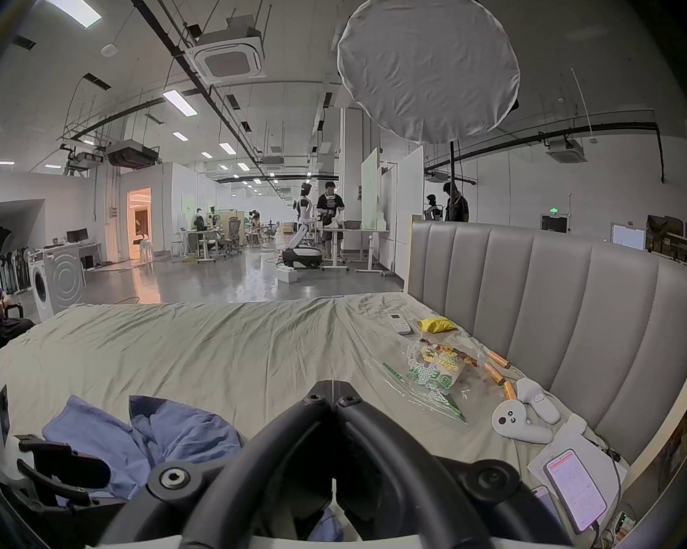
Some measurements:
- farther target (the spot at (534, 309), the spot at (331, 165)): The spot at (331, 165).
- the spot at (356, 131) distance to camera: 5.46 m.
- farther from camera (the spot at (177, 119) vs the spot at (310, 275)): The spot at (177, 119).
- the spot at (195, 254) camera depth: 5.49 m.
- straight-line distance the spot at (195, 254) to the spot at (356, 131): 5.50 m.
- real distance the spot at (413, 340) to the spot at (534, 309): 0.35 m.
